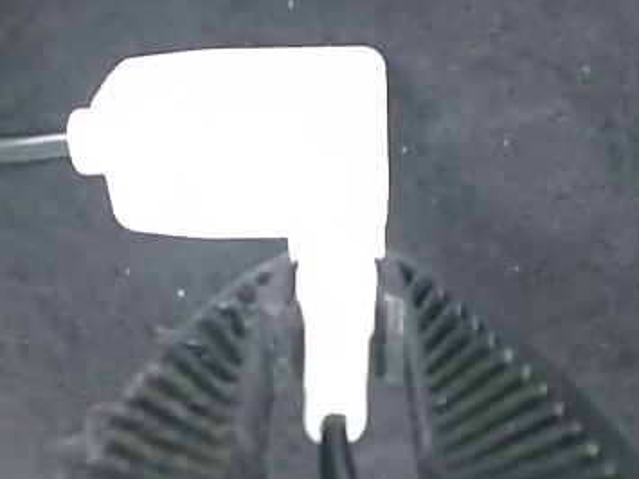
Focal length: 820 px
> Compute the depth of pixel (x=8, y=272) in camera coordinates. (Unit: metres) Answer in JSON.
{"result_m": 0.176}
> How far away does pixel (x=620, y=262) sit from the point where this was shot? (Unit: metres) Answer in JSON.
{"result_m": 0.167}
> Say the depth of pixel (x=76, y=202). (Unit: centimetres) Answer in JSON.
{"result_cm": 16.6}
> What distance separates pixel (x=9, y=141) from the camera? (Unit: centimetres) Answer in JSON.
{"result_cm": 16.1}
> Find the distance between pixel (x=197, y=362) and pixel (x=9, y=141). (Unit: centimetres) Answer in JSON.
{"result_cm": 7.7}
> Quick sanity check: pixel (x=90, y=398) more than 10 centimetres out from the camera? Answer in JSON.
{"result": true}
